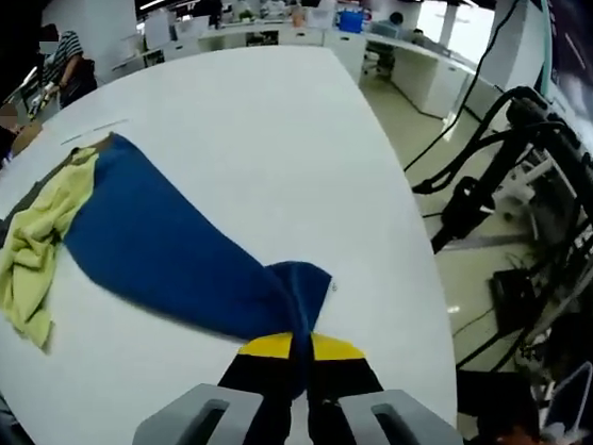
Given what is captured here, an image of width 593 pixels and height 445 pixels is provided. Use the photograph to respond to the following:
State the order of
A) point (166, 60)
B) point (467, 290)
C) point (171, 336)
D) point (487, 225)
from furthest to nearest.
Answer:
point (166, 60)
point (487, 225)
point (467, 290)
point (171, 336)

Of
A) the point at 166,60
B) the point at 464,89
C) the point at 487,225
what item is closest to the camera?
the point at 487,225

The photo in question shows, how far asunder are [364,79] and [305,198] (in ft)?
10.87

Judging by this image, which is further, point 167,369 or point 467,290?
point 467,290

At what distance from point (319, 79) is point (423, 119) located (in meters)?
2.23

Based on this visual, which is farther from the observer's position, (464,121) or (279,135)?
(464,121)

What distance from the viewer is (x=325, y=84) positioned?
0.38 meters

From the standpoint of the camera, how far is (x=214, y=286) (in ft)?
0.45

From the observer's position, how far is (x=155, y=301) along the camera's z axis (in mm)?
129

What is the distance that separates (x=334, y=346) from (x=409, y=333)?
72 millimetres

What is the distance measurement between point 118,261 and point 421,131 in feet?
7.67

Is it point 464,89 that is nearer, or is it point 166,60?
point 166,60

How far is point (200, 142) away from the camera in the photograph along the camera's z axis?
0.815 ft

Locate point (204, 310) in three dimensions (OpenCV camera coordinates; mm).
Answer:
(-58, 56, 128)

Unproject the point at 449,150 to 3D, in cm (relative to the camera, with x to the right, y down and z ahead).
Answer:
(143.0, -68.2, 167.9)

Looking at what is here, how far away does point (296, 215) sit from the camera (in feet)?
0.60

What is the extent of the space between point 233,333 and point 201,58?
0.89m

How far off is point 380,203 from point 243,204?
0.400ft

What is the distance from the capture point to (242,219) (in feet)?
0.59

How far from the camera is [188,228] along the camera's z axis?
6.63 inches

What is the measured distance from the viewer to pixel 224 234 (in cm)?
16.8

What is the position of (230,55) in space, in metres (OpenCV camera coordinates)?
(-0.221, -0.564, 0.584)

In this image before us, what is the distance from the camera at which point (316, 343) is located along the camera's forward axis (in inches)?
3.71
